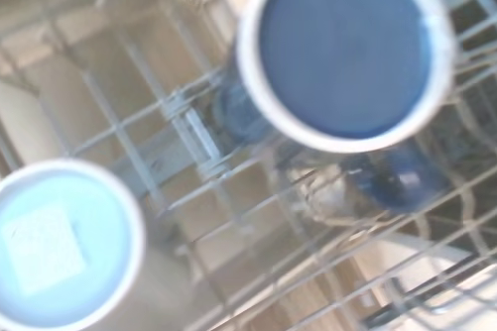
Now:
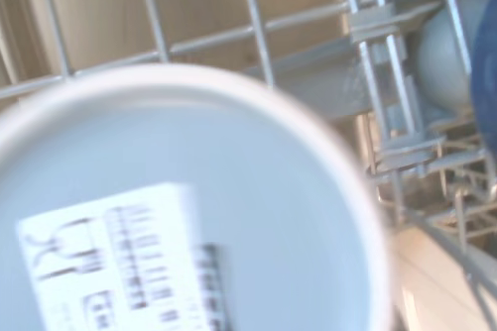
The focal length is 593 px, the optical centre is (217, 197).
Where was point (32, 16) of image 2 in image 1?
[17, 159]
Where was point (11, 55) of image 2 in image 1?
hidden
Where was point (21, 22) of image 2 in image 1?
[10, 165]
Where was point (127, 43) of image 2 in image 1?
[89, 158]
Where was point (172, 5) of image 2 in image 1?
[115, 124]
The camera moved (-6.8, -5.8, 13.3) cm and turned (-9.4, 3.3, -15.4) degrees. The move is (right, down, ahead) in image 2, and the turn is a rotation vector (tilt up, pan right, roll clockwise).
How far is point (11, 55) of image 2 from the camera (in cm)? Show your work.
In image 1: hidden, so can't triangulate
Estimated depth ≈ 40.6 cm
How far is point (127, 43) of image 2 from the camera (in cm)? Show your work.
In image 1: (89, 158)
Lens distortion: small
Without the rotation = (89, 158) rotated by (9.4, -3.3, 15.4) degrees = (78, 19)
Parallax in x = 78 − 127 = -49 px
Pixels from centre = 78 − 217 = -139 px
Depth = (focal length × move right − pixels from centre × move ahead) ÷ parallax = (593 × (-6.8) − (-139) × 13.3) ÷ (-49) = (-4032.4 − (-1848.7)) ÷ (-49) = -2183.7 ÷ (-49) = 44.6 cm
